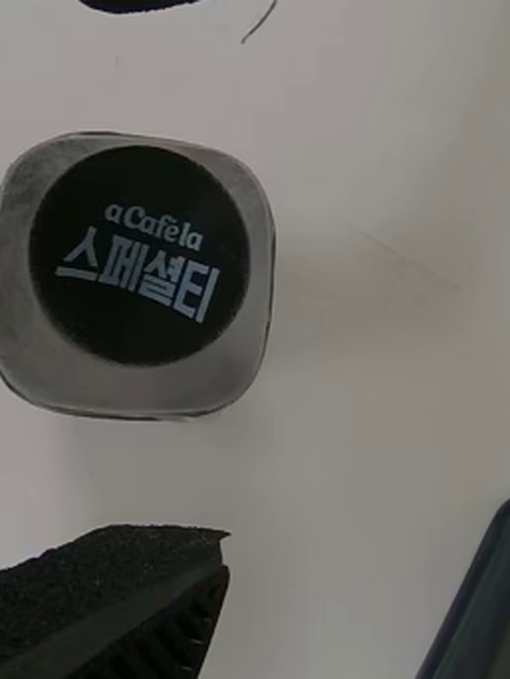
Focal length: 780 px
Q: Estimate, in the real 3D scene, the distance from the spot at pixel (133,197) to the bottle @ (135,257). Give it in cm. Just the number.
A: 1.0
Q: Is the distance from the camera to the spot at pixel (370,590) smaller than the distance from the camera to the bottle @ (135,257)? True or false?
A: false
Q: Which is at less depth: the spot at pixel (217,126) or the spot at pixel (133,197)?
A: spot at pixel (133,197)
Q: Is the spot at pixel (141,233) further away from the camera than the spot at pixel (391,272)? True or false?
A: false
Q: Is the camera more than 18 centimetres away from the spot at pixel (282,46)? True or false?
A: true
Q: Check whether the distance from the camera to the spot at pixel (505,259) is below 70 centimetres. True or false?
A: true
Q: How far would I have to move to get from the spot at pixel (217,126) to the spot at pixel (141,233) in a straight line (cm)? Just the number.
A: 18.0
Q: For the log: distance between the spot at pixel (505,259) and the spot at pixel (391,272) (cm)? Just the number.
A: 5.0
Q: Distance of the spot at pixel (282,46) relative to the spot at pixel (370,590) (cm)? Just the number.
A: 21.9
